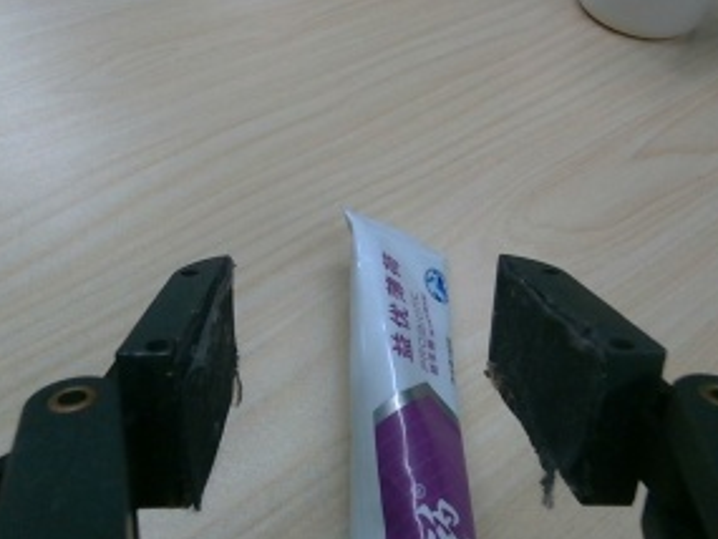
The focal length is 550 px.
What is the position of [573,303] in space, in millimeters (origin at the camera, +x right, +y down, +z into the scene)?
(32, 5, 86)

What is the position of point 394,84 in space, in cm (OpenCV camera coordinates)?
(1.7, -9.0, 26.6)

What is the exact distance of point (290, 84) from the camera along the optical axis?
0.847 feet

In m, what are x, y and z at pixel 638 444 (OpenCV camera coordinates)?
(0.037, 0.023, 0.076)

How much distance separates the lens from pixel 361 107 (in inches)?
10.01

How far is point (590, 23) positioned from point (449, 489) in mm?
285

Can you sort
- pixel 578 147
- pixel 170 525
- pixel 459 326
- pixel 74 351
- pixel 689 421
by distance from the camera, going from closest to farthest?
pixel 689 421 → pixel 170 525 → pixel 74 351 → pixel 459 326 → pixel 578 147

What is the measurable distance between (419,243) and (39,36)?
0.22 m

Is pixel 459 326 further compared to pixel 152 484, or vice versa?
pixel 459 326

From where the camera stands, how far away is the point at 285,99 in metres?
0.25

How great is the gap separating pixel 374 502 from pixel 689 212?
0.618ft

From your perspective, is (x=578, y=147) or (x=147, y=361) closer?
(x=147, y=361)

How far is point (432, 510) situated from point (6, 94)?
0.25m

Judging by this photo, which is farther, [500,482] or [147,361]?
[500,482]

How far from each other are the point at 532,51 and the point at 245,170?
173 millimetres

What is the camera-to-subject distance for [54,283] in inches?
7.24

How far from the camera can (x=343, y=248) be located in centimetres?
20.7

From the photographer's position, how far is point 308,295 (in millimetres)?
194

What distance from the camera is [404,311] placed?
0.17 m

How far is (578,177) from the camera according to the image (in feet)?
0.80

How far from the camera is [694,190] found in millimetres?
247

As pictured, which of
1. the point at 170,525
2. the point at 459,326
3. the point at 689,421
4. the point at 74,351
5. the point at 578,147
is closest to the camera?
the point at 689,421

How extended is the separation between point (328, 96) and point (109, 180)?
0.11 metres
